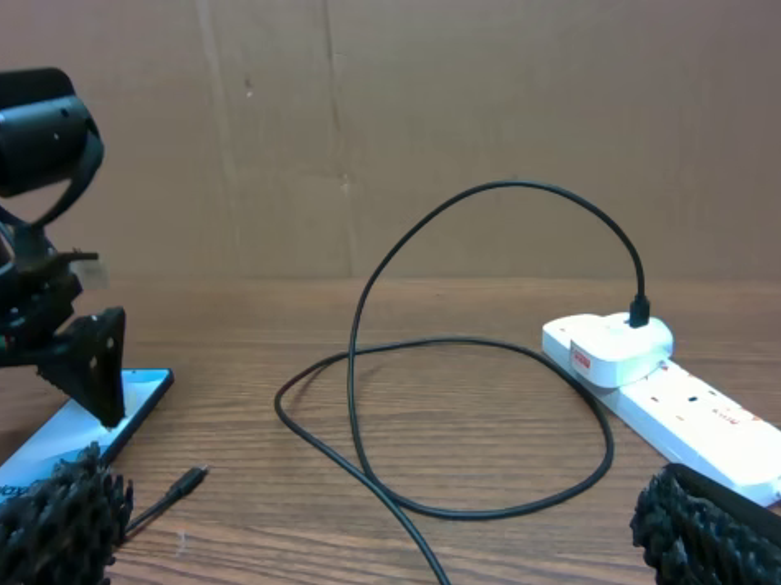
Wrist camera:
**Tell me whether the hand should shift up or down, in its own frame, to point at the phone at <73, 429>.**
Down.

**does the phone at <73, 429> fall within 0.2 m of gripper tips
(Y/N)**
N.

